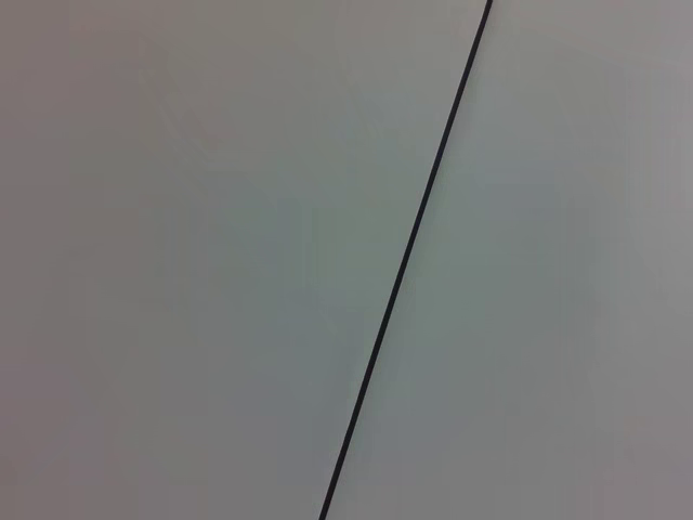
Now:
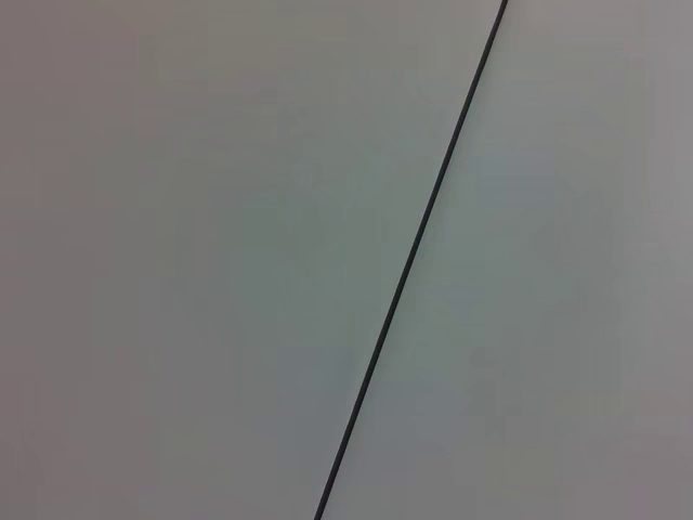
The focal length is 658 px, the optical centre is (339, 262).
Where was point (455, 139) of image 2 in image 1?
[445, 139]
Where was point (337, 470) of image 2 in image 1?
[338, 473]
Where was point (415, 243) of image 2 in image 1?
[409, 244]
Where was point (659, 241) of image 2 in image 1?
[648, 236]
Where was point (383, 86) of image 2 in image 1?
[373, 87]
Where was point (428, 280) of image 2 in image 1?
[422, 280]
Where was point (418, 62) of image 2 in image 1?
[406, 62]
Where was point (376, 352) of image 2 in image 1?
[373, 354]
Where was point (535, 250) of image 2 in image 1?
[527, 248]
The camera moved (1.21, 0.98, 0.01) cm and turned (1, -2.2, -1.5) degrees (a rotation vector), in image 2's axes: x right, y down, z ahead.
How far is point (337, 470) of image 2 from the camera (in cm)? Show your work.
Match in image 1: (338, 473)
Lens distortion: small
With the camera's turn undone = (338, 473) rotated by (-1, 2.2, 1.5) degrees = (358, 486)
Shift in x = 358 − 337 = 21 px
Pixels from centre = 358 − 339 = 19 px
Depth = (focal length × move right − pixels from centre × move ahead) ÷ shift = (658 × 1.21 − 19 × 0.01) ÷ 21 = (796.18 − 0.19) ÷ 21 = 795.99 ÷ 21 = 37.9 cm
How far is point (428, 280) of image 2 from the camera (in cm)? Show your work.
Match in image 1: (422, 280)
Lens distortion: small
With the camera's turn undone = (422, 280) rotated by (-1, 2.2, 1.5) degrees = (447, 294)
Shift in x = 447 − 428 = 19 px
Pixels from centre = 447 − 339 = 108 px
Depth = (focal length × move right − pixels from centre × move ahead) ÷ shift = (658 × 1.21 − 108 × 0.01) ÷ 19 = (796.18 − 1.08) ÷ 19 = 795.1 ÷ 19 = 41.8 cm
